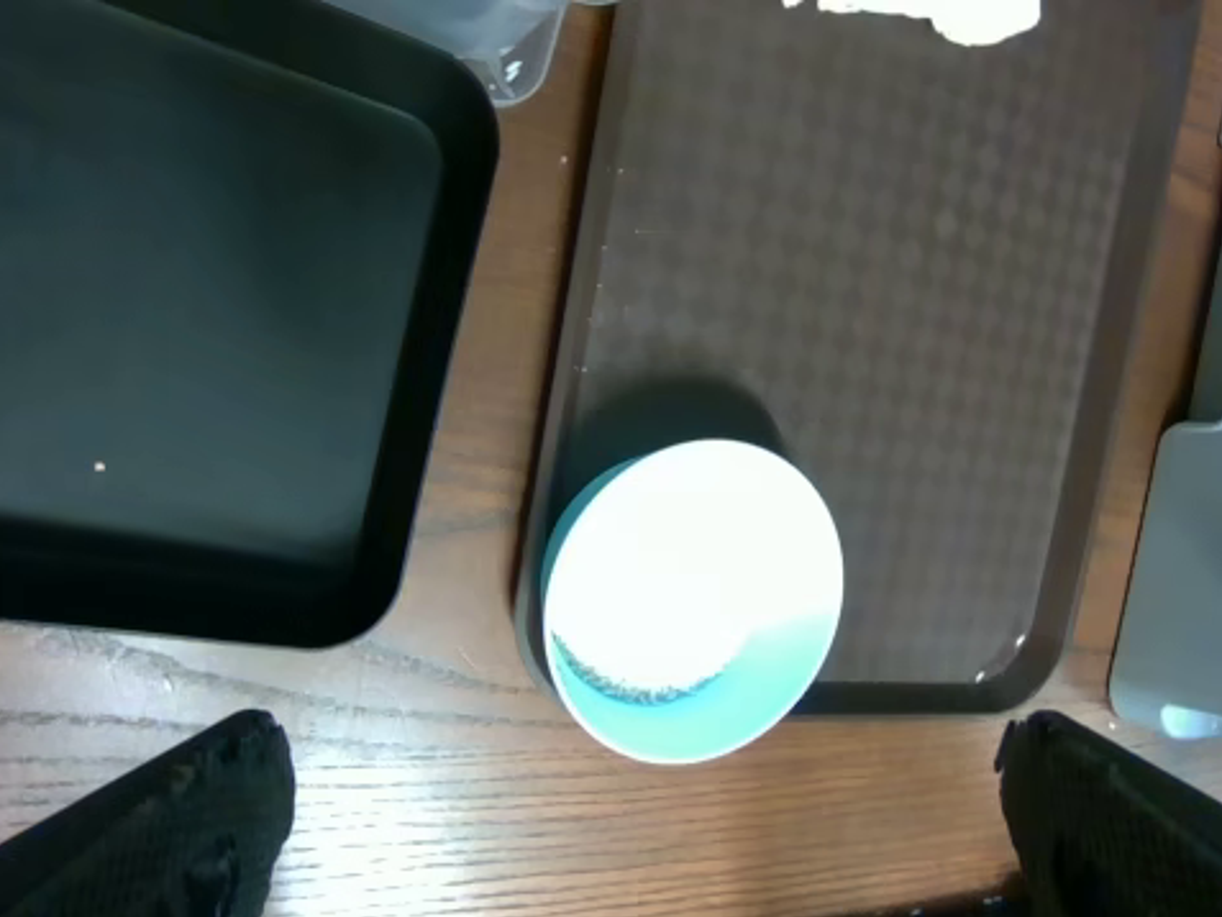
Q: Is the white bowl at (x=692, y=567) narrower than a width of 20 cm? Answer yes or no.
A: Yes
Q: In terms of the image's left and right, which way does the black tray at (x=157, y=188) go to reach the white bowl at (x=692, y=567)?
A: right
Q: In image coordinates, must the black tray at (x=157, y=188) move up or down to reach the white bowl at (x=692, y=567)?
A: down
